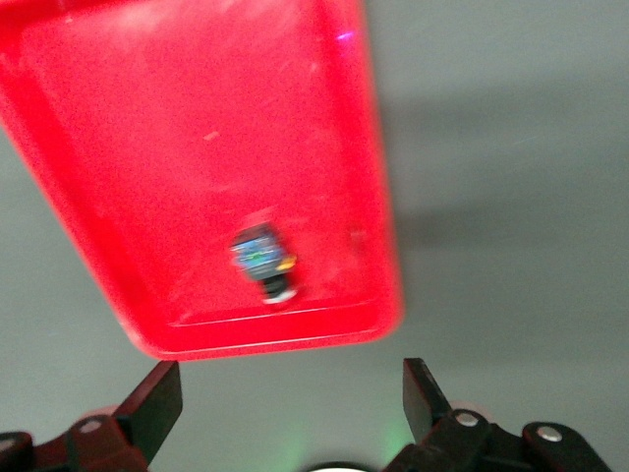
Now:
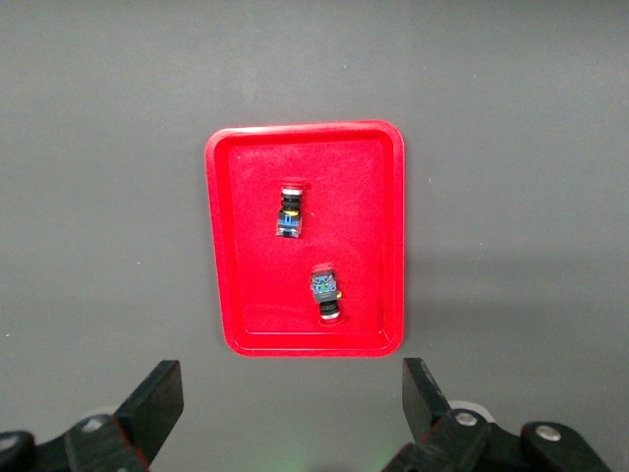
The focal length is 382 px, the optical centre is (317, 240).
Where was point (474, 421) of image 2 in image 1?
on the gripper
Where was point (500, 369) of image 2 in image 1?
[557, 329]
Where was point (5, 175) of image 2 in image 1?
out of view
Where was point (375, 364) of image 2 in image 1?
[365, 343]
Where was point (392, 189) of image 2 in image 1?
[340, 60]
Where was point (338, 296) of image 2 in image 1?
[283, 267]
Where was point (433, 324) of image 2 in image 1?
[447, 282]
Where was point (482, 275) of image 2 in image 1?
[526, 195]
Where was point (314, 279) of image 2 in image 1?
[243, 247]
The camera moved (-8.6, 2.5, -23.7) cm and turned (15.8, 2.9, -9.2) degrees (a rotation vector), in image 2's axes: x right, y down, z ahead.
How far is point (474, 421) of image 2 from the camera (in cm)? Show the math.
In image 1: it moves with the camera, so can't triangulate
Estimated depth ≈ 10.3 cm
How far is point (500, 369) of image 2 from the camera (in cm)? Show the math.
In image 1: (557, 329)
Lens distortion: small
Corrected for the turn = (557, 329) rotated by (-15.8, -2.9, 9.2) degrees = (531, 487)
Disparity in y = 487 - 369 = 118 px
Pixels from centre = 487 - 240 = 247 px
Depth = (focal length * move down - pixels from centre * move ahead) / disparity = (382 * 2.5 - 247 * (-23.7)) / 118 = (955 - (-5853.9)) / 118 = 6808.9 / 118 = 57.7 cm
